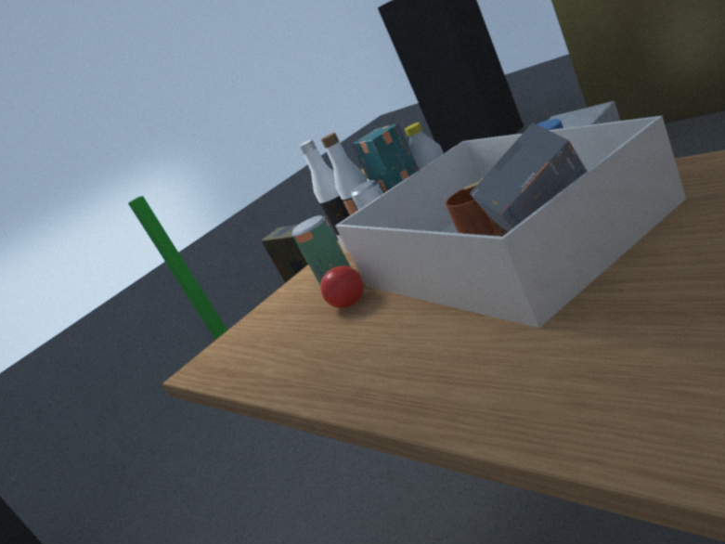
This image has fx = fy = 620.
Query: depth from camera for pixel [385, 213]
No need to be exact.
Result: 106 cm
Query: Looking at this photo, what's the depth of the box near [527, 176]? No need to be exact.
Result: 73 cm
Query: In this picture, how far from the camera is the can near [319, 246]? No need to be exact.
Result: 109 cm
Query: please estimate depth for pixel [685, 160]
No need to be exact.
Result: 93 cm
